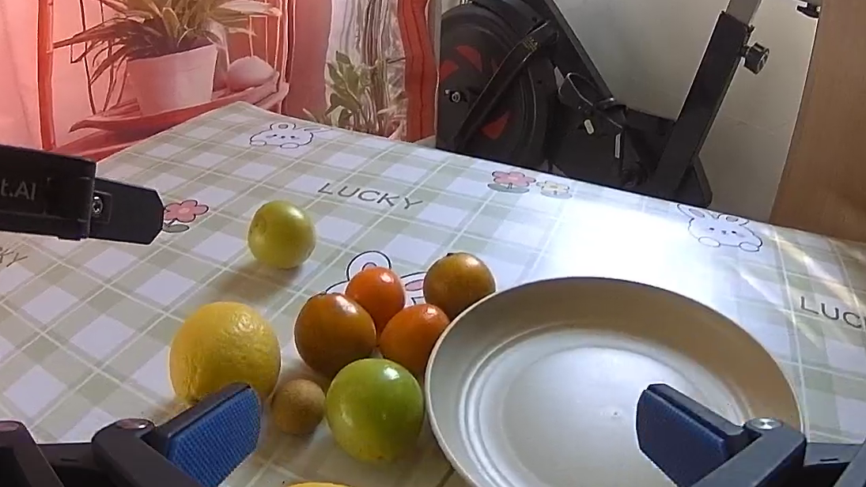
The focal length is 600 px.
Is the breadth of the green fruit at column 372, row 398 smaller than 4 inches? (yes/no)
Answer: Yes
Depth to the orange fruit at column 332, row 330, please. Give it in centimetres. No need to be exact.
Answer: 29 centimetres
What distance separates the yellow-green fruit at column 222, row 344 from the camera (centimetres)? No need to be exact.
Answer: 25 centimetres
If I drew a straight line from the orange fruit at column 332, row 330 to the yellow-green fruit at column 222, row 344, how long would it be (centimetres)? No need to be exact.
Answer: 6 centimetres
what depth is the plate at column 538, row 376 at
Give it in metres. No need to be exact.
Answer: 0.31 metres
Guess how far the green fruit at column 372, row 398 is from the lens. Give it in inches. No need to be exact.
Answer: 10 inches
